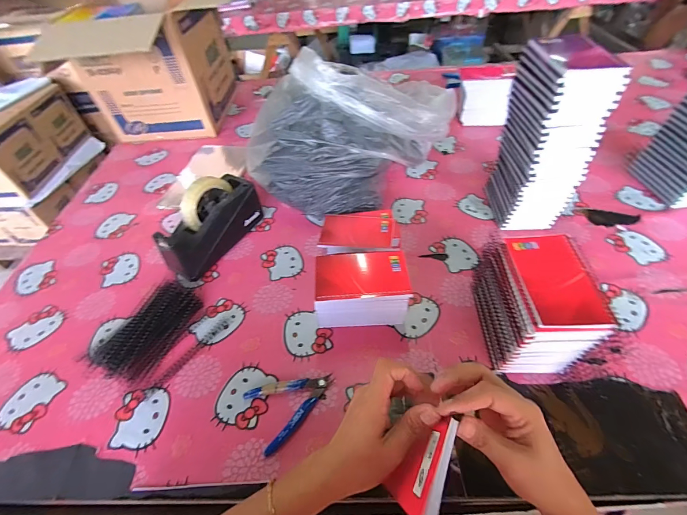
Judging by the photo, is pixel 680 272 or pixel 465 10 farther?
pixel 465 10

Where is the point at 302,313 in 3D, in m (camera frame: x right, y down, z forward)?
(-0.068, 0.093, 0.550)

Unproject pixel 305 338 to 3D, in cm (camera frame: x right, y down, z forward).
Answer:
(-5.9, 12.7, 52.1)

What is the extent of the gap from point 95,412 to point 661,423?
750mm

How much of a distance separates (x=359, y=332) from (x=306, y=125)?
0.390 meters

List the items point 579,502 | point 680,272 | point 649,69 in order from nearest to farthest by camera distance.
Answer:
point 579,502 < point 680,272 < point 649,69

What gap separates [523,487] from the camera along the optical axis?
10.66 inches

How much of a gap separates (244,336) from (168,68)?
72.3 cm

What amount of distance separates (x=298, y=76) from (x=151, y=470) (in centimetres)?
66.2

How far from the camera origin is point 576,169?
52.8 cm

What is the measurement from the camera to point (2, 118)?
1611mm

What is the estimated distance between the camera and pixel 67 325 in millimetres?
572

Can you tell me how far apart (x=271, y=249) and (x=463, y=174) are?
1.549 ft

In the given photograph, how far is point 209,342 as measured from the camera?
526 mm

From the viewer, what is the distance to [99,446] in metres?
0.439

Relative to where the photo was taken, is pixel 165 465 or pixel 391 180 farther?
pixel 391 180

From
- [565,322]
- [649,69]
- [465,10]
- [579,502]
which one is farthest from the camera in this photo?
[465,10]

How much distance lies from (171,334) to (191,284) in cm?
11.2

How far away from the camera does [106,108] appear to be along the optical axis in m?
0.922

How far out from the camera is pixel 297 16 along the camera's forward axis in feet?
6.226

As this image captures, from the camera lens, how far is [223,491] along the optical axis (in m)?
0.407

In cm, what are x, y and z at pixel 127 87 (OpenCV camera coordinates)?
(-56.9, -44.9, 87.2)

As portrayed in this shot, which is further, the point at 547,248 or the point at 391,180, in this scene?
the point at 391,180
